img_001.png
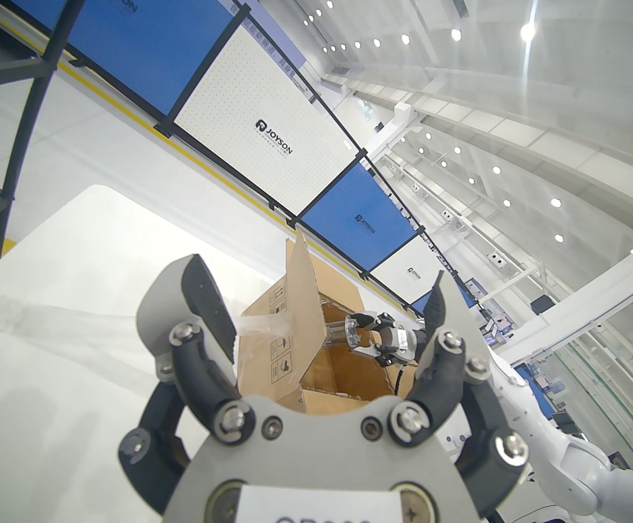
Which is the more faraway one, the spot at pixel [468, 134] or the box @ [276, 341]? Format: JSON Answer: {"estimate": "spot at pixel [468, 134]"}
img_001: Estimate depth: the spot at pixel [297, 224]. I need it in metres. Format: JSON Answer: {"estimate_m": 2.88}
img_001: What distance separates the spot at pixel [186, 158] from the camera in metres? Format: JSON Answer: {"estimate_m": 1.97}
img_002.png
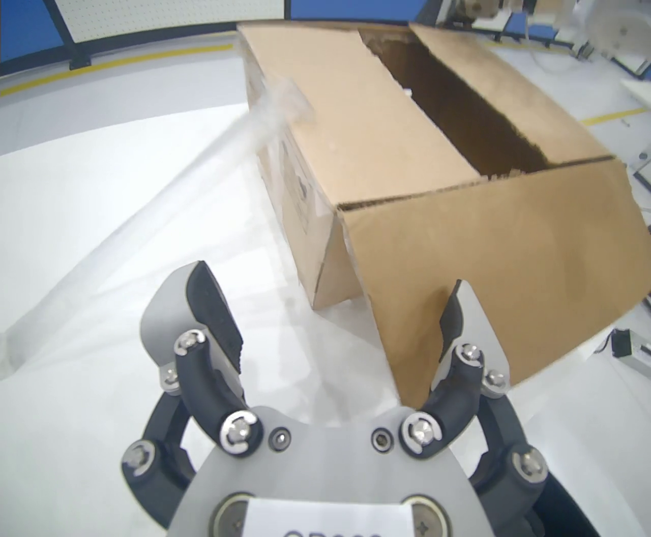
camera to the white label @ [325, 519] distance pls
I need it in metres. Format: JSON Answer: {"estimate_m": 0.05}
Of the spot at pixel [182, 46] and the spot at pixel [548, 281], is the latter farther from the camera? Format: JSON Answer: {"estimate": false}
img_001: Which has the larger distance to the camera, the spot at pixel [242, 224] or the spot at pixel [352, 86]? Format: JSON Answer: {"estimate": "spot at pixel [352, 86]"}
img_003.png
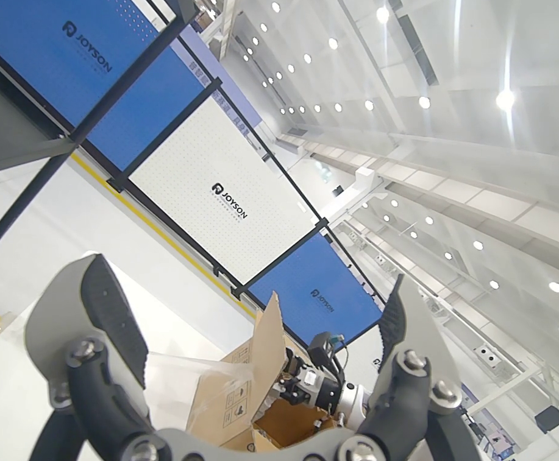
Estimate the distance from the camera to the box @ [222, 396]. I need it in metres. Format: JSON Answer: {"estimate_m": 0.48}
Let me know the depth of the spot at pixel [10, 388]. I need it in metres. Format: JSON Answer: {"estimate_m": 0.30}
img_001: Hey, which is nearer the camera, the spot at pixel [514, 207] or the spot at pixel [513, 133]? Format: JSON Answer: {"estimate": "spot at pixel [513, 133]"}
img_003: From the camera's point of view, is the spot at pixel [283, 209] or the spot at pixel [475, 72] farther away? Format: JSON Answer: {"estimate": "spot at pixel [475, 72]"}
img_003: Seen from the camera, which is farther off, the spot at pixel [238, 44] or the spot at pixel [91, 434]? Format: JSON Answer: {"estimate": "spot at pixel [238, 44]"}
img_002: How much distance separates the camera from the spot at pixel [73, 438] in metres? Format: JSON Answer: {"estimate_m": 0.18}
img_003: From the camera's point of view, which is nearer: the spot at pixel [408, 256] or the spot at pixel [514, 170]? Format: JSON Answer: {"estimate": "spot at pixel [514, 170]"}
